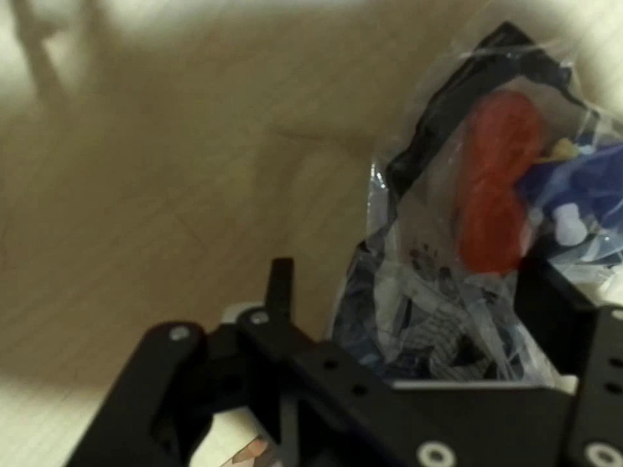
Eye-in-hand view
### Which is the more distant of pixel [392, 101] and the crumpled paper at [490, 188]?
pixel [392, 101]

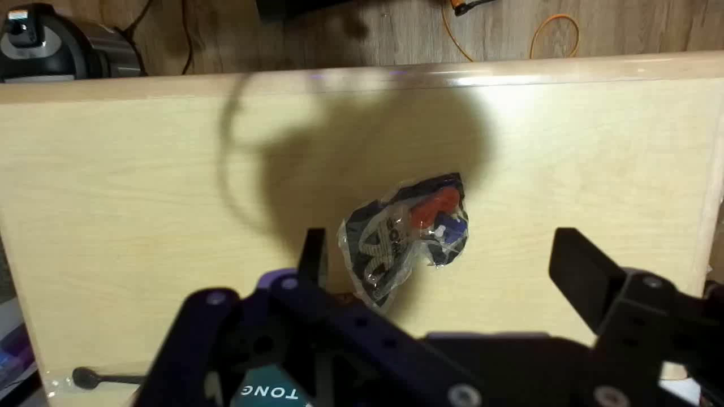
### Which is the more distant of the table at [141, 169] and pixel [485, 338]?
table at [141, 169]

